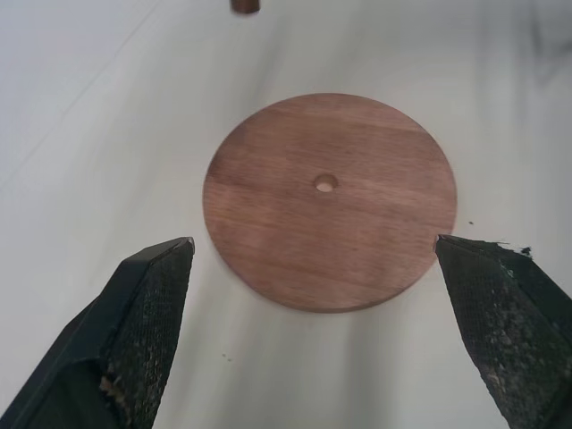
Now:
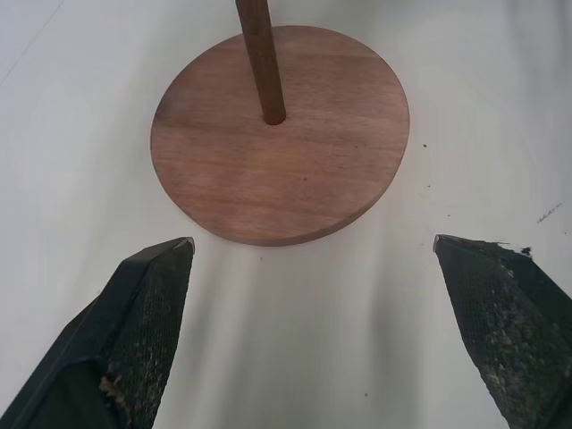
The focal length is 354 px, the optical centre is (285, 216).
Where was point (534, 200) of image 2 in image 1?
out of view
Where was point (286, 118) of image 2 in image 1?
[337, 185]
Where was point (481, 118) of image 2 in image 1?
[524, 200]
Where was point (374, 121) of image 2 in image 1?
[422, 197]
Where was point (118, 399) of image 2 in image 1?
on the gripper
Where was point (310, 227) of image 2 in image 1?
[360, 299]
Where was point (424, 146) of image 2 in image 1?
[471, 223]
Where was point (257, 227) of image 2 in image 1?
[308, 294]
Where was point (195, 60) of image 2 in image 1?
[248, 119]
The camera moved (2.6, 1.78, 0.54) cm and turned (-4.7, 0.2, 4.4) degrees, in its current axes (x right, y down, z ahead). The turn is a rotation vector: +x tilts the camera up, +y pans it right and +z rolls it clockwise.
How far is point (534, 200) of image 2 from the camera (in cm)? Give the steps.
In image 1: out of view, so can't triangulate
Estimated depth ~ 16.8 cm
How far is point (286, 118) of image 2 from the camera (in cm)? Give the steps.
In image 1: (337, 185)
Lens distortion: small
With the camera's turn undone = (337, 185) rotated by (4.7, -0.2, -4.4) degrees = (333, 152)
Disparity in x = 333 - 286 = 47 px
Pixels from centre = 333 - 285 = 48 px
Depth = (focal length * move right - pixels from centre * move ahead) / disparity = (354 * 2.6 - 48 * 0.54) / 47 = (920.4 - 25.92) / 47 = 894.48 / 47 = 19.0 cm
